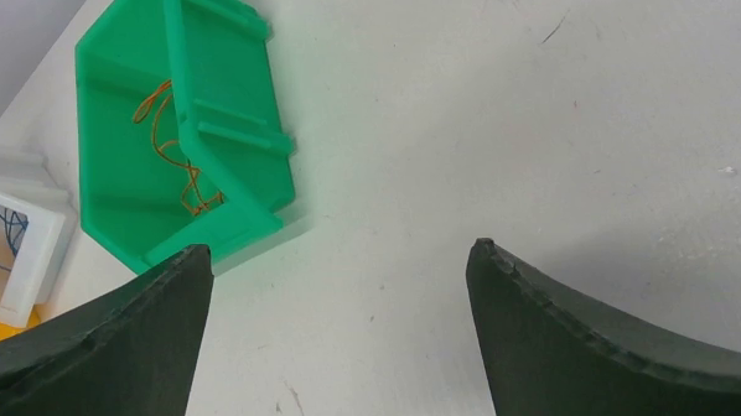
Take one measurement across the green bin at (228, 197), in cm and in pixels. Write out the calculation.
Physical size ≈ 14.0 cm
Edge pixels: (75, 109), (276, 102)
Apparent size = √((276 - 75)² + (109 - 102)²) = 201 px
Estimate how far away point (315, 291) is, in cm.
30.9
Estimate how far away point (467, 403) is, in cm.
24.0
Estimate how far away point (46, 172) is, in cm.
58.4
